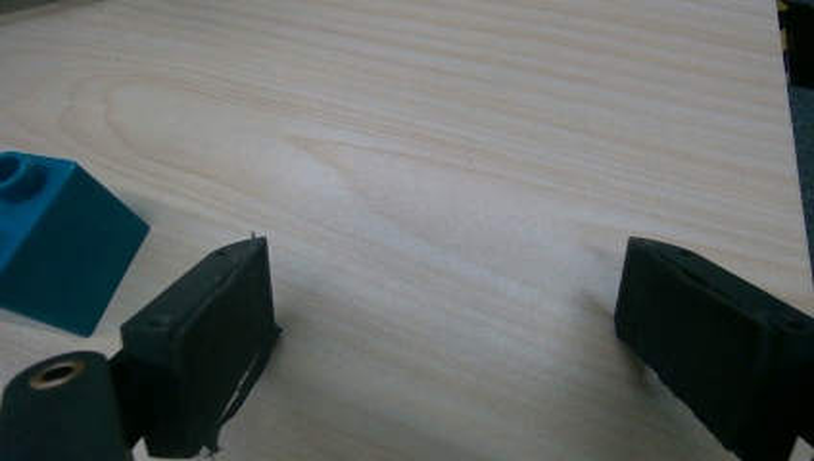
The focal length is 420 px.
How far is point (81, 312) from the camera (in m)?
0.097
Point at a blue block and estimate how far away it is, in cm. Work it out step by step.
Position in the image: (58, 241)
Opposite edges: (30, 318), (82, 170)
Size in the image = √((82 - 30)² + (318 - 170)²) = 157 px
True size ≈ 3.2 cm
Depth = focal length × true size / size in the image = 420 × 3.2 / 157 = 8.6 cm
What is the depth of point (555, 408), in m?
0.091
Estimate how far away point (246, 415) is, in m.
0.092
